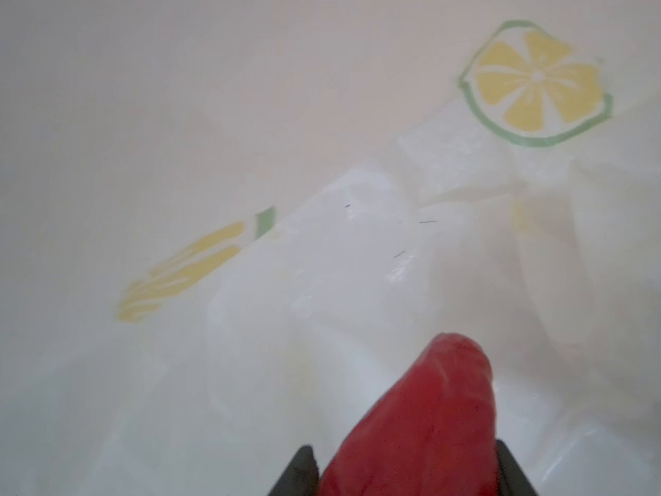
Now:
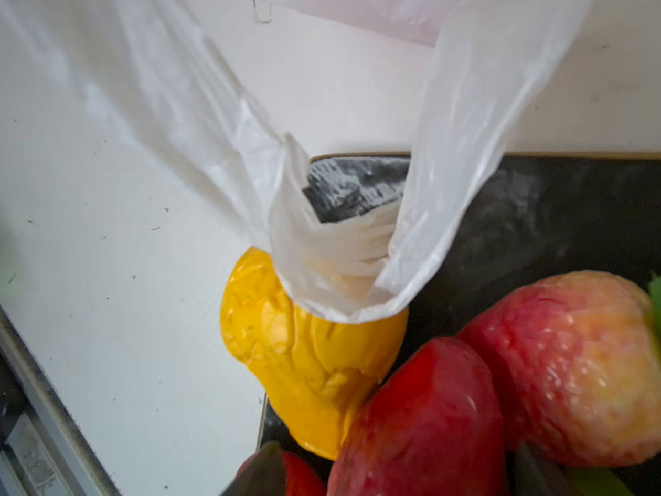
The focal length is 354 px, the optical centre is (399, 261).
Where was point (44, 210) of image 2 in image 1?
out of view
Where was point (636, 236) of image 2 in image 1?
out of view
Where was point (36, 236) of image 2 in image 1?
out of view
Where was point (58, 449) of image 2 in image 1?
out of view
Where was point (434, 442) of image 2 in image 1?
moved
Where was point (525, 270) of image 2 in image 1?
out of view
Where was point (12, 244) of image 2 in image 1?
out of view
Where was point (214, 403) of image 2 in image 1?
out of view
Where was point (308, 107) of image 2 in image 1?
out of view
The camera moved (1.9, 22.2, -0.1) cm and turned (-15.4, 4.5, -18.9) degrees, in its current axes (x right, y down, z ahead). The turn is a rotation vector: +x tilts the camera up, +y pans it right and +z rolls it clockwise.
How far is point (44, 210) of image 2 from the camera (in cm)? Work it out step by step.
In image 1: out of view, so can't triangulate
Depth by eye ≈ 24.9 cm
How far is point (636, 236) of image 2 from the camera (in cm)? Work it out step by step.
In image 1: out of view, so can't triangulate
Depth by eye ≈ 12.7 cm
